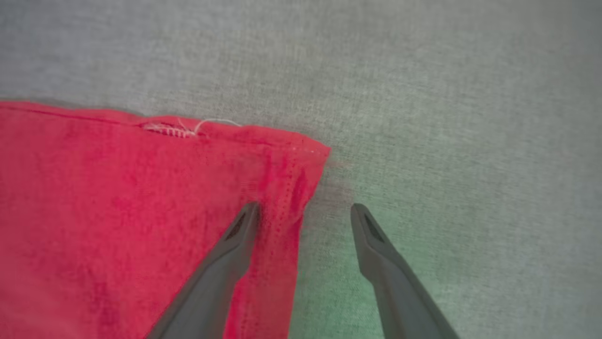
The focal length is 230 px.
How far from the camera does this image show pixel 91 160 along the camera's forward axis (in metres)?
0.10

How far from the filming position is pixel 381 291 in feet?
0.24

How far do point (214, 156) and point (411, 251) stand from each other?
107 millimetres

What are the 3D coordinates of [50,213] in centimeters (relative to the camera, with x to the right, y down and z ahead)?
(-11.1, 1.9, 9.9)

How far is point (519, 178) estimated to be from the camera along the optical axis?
4.92 inches

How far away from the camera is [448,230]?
0.390 feet

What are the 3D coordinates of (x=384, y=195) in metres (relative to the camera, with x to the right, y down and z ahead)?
(0.043, 0.013, 0.117)

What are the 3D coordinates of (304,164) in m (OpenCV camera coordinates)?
(0.002, -0.002, 0.106)

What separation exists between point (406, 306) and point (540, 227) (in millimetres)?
121

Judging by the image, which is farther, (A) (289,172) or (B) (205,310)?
(A) (289,172)

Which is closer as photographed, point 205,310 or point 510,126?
point 205,310

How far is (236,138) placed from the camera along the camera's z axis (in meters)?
0.11

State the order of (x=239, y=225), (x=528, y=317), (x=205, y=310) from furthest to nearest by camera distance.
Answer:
(x=528, y=317), (x=239, y=225), (x=205, y=310)

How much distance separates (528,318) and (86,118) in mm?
246

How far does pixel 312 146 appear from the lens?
0.362 ft

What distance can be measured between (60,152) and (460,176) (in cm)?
19.4

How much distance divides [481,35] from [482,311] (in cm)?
15.4

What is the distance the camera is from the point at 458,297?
4.61 inches

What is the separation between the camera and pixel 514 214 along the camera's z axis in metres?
0.12

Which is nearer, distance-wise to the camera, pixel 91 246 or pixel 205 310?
pixel 205 310

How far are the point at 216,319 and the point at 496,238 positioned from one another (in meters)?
0.14

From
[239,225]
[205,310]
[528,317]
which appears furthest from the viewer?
[528,317]

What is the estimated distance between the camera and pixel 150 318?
10.0 centimetres
